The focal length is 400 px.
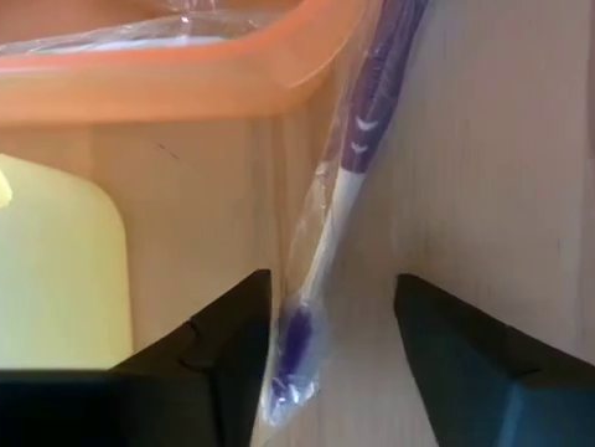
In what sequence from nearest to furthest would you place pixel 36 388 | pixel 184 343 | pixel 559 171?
pixel 36 388, pixel 184 343, pixel 559 171

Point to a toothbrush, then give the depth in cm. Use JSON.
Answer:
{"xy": [331, 236], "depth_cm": 10.1}

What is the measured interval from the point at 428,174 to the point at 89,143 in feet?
0.293

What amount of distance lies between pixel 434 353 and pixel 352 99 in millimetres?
61

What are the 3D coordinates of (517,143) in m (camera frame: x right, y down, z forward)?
(0.052, -0.019, 0.094)

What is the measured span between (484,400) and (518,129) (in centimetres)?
6.3

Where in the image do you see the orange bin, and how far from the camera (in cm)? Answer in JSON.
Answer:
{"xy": [150, 87], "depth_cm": 9.8}

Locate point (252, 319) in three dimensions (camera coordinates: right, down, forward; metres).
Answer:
(-0.009, 0.019, 0.078)

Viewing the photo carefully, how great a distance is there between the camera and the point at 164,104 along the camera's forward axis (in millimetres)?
102

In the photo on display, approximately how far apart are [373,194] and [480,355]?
0.046 meters

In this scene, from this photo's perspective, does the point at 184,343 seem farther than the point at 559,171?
No

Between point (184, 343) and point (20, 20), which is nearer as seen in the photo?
point (184, 343)

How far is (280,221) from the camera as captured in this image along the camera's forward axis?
0.102 m

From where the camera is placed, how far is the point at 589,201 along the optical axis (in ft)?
0.307

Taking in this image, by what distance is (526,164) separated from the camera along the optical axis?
0.095m

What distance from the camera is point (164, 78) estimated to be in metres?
0.096

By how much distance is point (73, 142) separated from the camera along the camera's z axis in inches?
4.32

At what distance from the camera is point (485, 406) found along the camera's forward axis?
0.065 meters

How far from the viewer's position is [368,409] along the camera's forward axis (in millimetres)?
103
